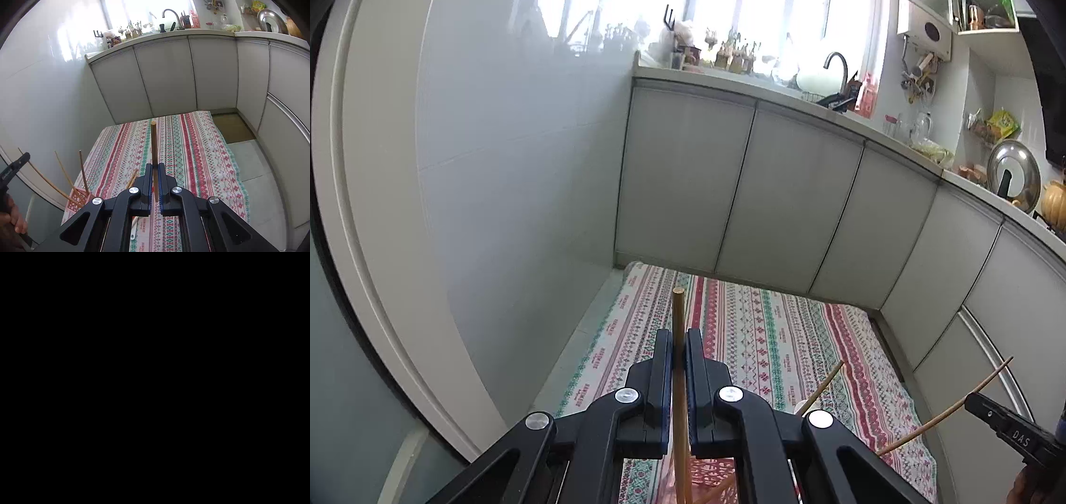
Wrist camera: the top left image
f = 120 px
The z-distance from the camera to the spot at x=212, y=167 is 34.2 centimetres.
Seen from the camera, the cloth at x=193, y=145 lies at a depth of 43.0 centimetres.
distance from the spot at x=130, y=84 to the cloth at x=193, y=145 is roughly 74.5 centimetres
